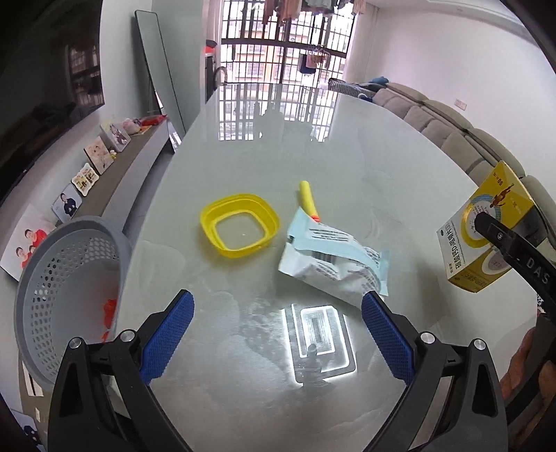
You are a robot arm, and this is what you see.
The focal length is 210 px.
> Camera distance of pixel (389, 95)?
213.6cm.
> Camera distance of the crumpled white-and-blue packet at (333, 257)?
16.3cm.
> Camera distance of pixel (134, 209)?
117.6cm.
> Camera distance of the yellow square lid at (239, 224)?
22.3cm.
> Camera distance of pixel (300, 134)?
41.2cm.
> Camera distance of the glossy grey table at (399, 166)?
38.4cm.
